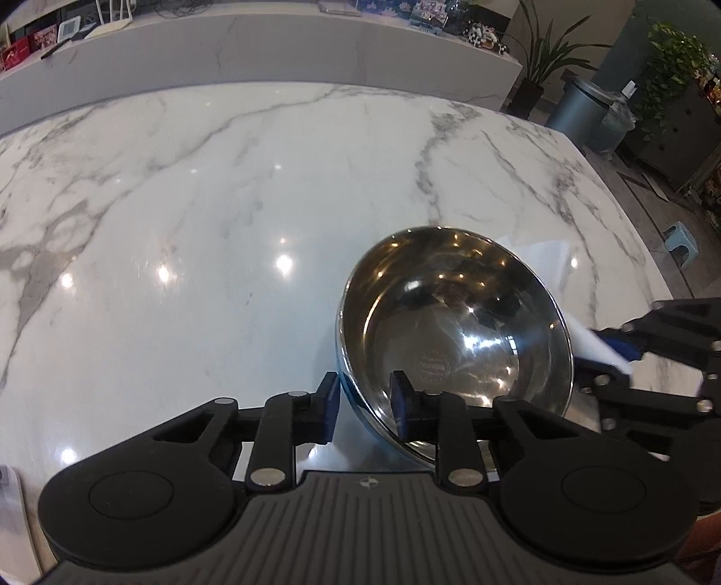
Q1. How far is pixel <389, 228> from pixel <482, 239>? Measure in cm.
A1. Approx. 10.5 cm

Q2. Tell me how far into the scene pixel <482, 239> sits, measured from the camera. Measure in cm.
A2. Approx. 18.0 cm

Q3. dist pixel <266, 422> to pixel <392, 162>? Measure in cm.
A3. Approx. 29.7 cm

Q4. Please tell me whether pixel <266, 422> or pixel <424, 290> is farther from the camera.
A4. Pixel <424, 290>

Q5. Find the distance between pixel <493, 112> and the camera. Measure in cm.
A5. Approx. 46.7 cm

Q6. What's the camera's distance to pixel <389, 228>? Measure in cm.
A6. Approx. 27.0 cm

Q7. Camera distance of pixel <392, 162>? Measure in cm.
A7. Approx. 31.9 cm

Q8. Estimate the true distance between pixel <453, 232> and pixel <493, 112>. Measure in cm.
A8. Approx. 42.7 cm

